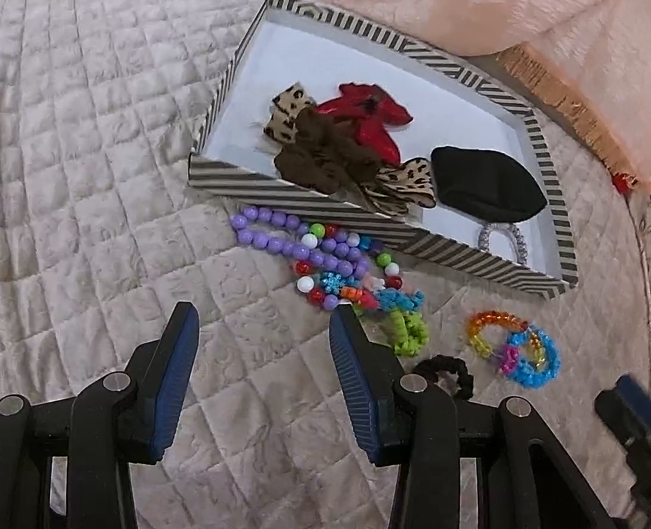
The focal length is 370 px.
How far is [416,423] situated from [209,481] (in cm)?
14.3

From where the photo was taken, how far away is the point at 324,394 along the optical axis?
0.201 metres

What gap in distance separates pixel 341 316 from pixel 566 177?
18.10 inches

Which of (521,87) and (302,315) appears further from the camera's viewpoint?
(521,87)

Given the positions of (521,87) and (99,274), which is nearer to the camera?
(99,274)

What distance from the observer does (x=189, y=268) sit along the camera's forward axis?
19.9 cm

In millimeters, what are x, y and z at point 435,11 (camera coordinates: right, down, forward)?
(155, -311, 372)

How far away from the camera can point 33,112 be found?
0.634 feet

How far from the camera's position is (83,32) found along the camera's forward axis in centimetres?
23.7

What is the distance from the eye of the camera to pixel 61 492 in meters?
0.130

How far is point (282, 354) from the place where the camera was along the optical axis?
200 mm

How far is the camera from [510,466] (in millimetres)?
60

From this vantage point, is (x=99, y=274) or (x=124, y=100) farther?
(x=124, y=100)

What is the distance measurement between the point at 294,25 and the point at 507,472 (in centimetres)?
38.5

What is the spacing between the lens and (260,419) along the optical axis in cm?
18.2

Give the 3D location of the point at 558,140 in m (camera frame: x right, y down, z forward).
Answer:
(0.360, -0.170, 0.451)

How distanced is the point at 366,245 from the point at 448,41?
348mm

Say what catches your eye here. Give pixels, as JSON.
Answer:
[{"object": "purple bead strand", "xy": [315, 254]}]
